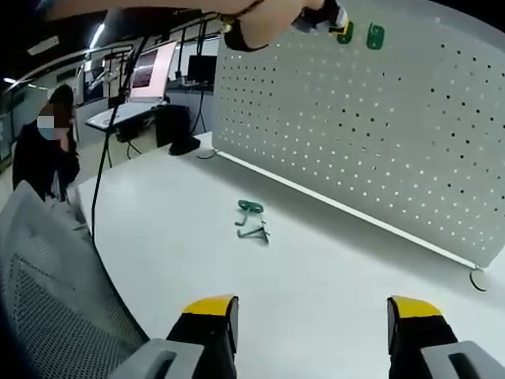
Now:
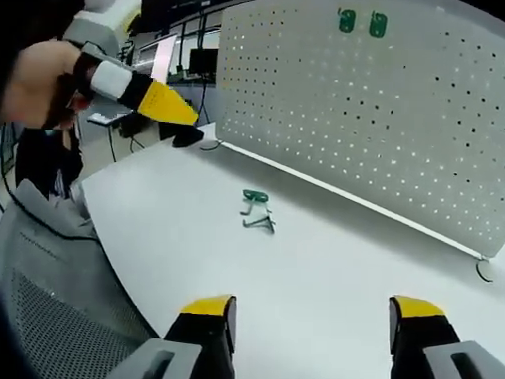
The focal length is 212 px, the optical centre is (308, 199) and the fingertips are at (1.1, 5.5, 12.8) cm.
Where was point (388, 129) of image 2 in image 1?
[383, 141]
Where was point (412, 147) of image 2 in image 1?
[406, 159]
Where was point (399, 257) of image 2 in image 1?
[392, 267]
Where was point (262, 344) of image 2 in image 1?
[261, 349]
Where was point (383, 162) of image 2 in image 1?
[377, 174]
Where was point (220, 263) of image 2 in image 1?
[215, 272]
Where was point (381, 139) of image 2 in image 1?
[375, 151]
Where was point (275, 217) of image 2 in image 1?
[270, 228]
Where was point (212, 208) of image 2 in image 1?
[207, 218]
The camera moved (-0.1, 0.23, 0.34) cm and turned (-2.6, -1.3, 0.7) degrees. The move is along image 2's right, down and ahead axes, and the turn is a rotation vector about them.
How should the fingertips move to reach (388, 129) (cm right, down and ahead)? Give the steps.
Match in image 1: (383, 141)
Lens distortion: small
With the camera's turn undone = (383, 141) rotated by (2.6, 1.3, -0.7) degrees = (389, 129)
Shift in x = 389 - 388 = 1 px, too small to triangulate
Estimated depth ≈ 30.4 cm
Right of the camera ≈ 12.5 cm
Down from the camera ≈ -11.0 cm
Offset = (right, down, depth) - fingertips = (12.5, -11.0, 30.4) - (1.1, 5.5, 12.8) = (11.4, -16.5, 17.6) cm
Would the fingertips close on that exact spot? no
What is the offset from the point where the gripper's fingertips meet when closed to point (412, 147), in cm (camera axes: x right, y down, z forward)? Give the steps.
Match in image 1: (406, 159)
Lens distortion: too large to triangulate
Estimated depth ≈ 29.6 cm
Right of the camera ≈ 16.2 cm
Down from the camera ≈ -8.2 cm
Offset = (right, down, depth) - fingertips = (16.2, -8.2, 29.6) - (1.1, 5.5, 12.8) = (15.1, -13.7, 16.8) cm
Would the fingertips close on that exact spot? no
